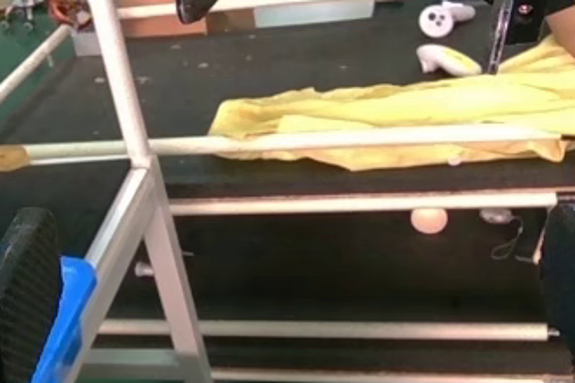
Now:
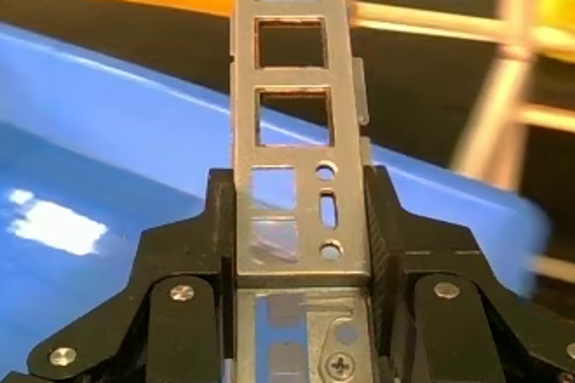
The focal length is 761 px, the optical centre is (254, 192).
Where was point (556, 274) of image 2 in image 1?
[285, 332]
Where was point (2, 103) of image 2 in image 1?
out of view
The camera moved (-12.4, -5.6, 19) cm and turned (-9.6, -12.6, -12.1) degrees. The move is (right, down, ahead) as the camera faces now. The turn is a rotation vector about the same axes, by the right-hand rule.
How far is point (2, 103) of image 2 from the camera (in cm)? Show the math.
Same point in image 1: out of view, so can't triangulate
Estimated depth ≈ 46.9 cm
